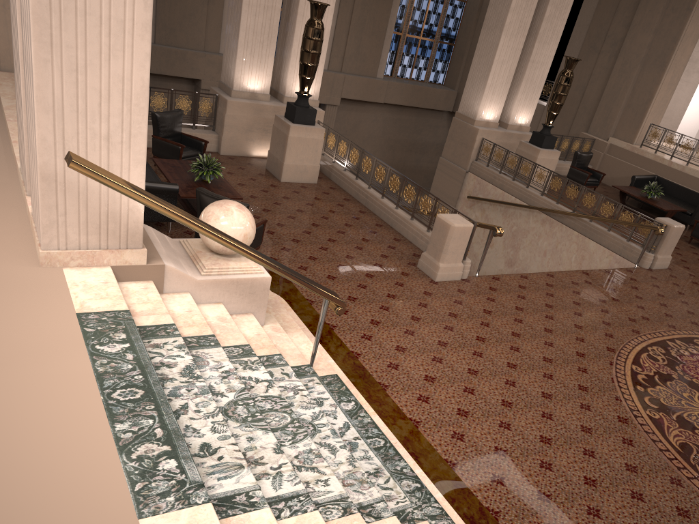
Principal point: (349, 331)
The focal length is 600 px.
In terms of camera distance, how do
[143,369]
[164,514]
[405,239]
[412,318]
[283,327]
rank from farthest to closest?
[405,239], [412,318], [283,327], [143,369], [164,514]

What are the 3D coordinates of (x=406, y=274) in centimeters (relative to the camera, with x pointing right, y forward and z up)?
(76, 807, 76)

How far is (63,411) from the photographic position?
3.14m

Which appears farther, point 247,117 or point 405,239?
point 247,117

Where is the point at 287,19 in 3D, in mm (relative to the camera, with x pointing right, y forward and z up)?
(-1119, 10893, 5646)

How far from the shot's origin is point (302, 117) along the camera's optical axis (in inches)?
396

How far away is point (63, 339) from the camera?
3661 mm

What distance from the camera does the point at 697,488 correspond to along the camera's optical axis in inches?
212

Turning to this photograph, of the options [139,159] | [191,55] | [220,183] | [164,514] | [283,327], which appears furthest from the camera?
[191,55]

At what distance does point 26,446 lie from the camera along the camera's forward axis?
2.88m

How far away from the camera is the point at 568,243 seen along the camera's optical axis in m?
11.7

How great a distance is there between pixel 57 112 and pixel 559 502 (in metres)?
4.61

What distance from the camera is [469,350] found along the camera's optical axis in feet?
21.8

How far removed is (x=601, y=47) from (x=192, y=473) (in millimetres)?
17383

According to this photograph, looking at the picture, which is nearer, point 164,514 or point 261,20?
point 164,514

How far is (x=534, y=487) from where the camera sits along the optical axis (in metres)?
4.90

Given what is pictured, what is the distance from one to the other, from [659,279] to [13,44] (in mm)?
9651

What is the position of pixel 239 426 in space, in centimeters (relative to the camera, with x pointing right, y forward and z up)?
(-68, 372, -59)

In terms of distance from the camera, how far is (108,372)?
3.49 meters

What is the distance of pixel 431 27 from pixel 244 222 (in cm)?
1785

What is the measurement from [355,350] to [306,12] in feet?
24.2

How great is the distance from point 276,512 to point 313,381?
1.88 m

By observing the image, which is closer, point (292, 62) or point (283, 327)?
point (283, 327)
